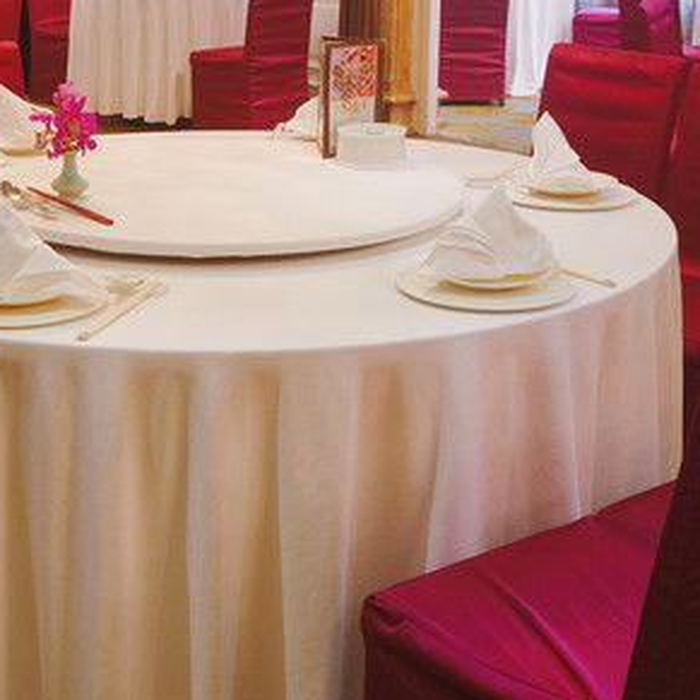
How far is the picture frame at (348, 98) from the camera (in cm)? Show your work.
Endpoints: (332, 38), (330, 157)
True span: about 26.5 cm
Apparent span = sqrt((332 - 330)^2 + (157 - 38)^2) = 119 px
Focal length: about 1530 px
Distance = focal length * true span / apparent span = 1530 * 26.5 / 119 = 340.7 cm
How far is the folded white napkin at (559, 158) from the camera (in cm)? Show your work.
Endpoints: (537, 119), (597, 193)
True span: about 19.1 cm
Apparent span = sqrt((597 - 537)^2 + (193 - 119)^2) = 95 px
Distance = focal length * true span / apparent span = 1530 * 19.1 / 95 = 307.6 cm
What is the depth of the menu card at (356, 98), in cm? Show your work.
Endpoints: (332, 38), (330, 157)
True span: about 26.5 cm
Apparent span = sqrt((332 - 330)^2 + (157 - 38)^2) = 119 px
Distance = focal length * true span / apparent span = 1530 * 26.5 / 119 = 340.7 cm
